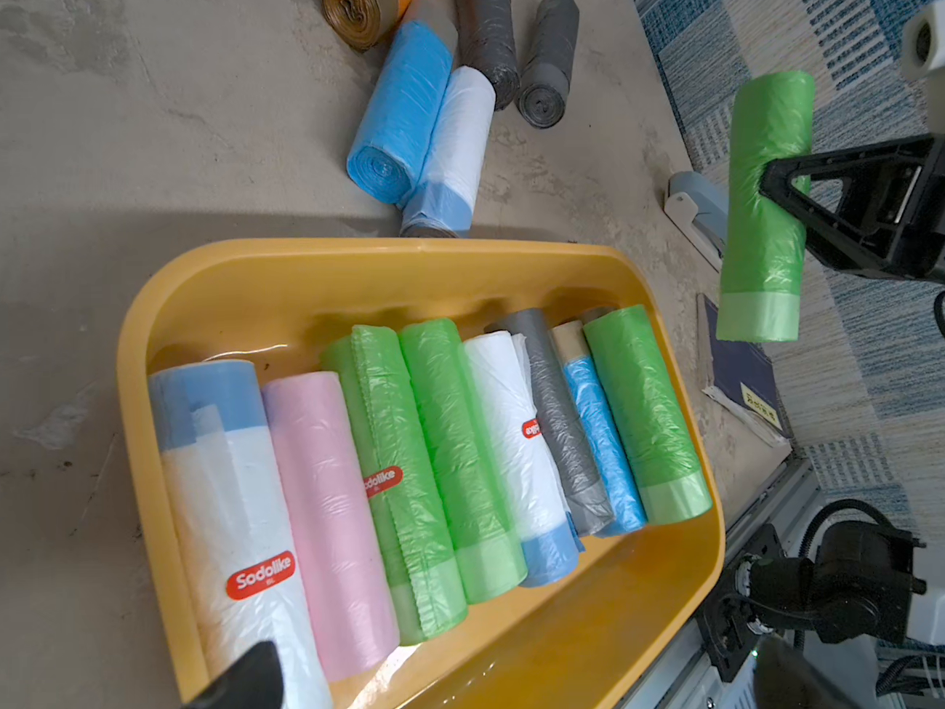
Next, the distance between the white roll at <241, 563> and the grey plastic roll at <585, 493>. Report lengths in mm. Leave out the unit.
201
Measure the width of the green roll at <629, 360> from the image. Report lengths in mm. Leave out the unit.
46
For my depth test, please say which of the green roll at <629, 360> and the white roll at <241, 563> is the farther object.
green roll
